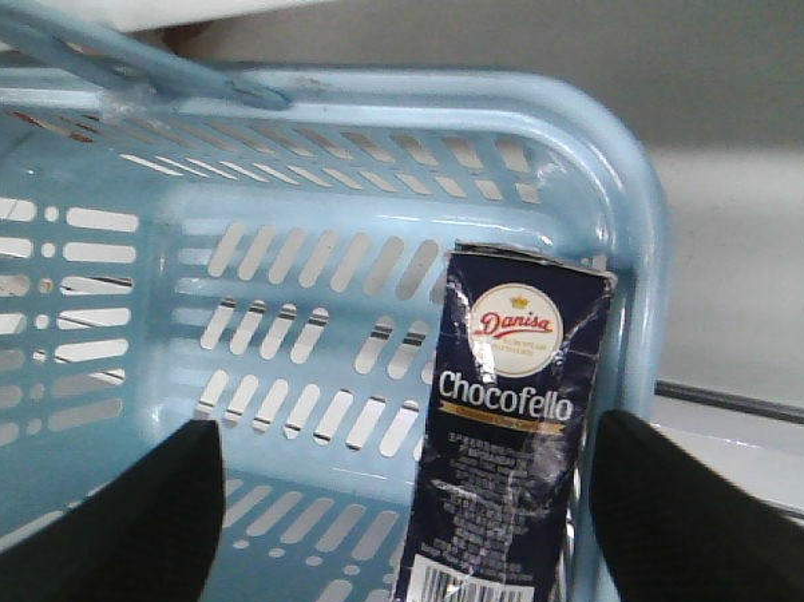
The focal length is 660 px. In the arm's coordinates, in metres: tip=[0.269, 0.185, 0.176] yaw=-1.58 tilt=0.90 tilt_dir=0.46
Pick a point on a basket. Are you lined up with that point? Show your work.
Basket: at (312, 149)
Going straight down, the gripper lands at: (497, 493)
Offset right in the image ≈ -0.063 m
Offset up in the image ≈ 0.120 m
Image right, in the arm's axes = (cos(yaw), sin(yaw)) = (cos(-1.58), sin(-1.58)) = (-0.009, -1.000)
Image up, in the arm's axes = (-sin(yaw), cos(yaw)) = (1.000, -0.009)
Move = offset right × image right + offset up × image up = -0.063 × (-0.009, -1.000) + 0.120 × (1.000, -0.009) = (0.121, 0.062) m
Goal = tip + move = (0.269, 0.185) + (0.121, 0.062) = (0.390, 0.247) m
Distance to move = √(0.121² + 0.062²) = 0.136 m
Lined up (within 0.02 m)? 0.136 ≥ 0.02, so no
